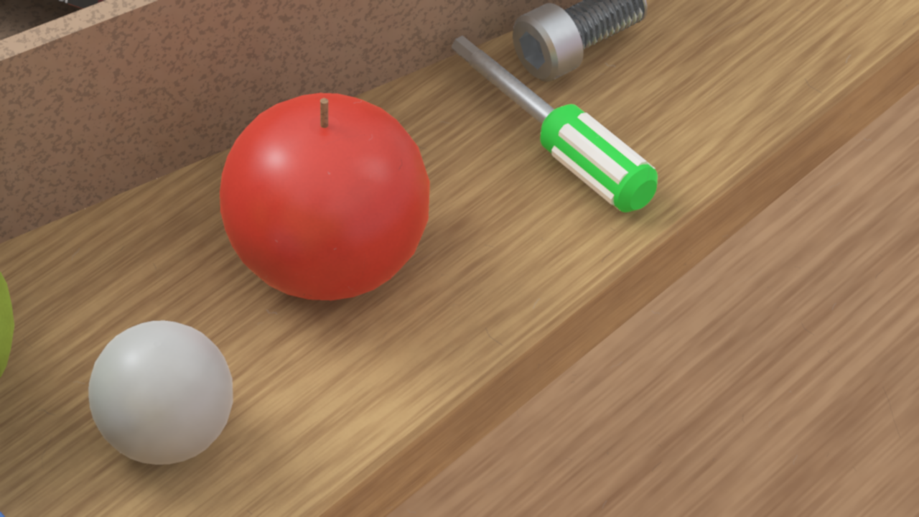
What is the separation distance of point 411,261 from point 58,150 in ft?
0.389

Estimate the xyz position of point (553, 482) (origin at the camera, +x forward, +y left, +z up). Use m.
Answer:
(1.620, -0.057, -0.136)

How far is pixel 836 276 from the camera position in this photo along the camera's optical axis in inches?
68.88

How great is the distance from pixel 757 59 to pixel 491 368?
17.7 cm

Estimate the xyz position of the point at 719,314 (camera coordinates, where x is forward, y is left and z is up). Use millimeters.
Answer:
(1722, -167, -36)

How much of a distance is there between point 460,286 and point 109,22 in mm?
140

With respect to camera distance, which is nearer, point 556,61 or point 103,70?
point 103,70

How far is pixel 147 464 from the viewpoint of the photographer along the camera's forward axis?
0.804 m

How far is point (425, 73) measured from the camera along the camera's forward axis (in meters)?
0.932

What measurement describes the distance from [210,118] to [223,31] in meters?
0.036

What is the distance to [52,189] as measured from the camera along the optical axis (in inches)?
34.10

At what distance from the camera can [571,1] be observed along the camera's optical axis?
0.958 metres

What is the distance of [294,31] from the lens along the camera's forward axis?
88.5 centimetres

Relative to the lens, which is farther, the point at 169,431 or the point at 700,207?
the point at 700,207

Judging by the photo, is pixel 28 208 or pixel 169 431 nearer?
pixel 169 431

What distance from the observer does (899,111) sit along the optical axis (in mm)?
1864

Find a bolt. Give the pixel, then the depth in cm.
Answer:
[569, 33], 91.6 cm

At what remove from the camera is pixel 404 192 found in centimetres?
82.3
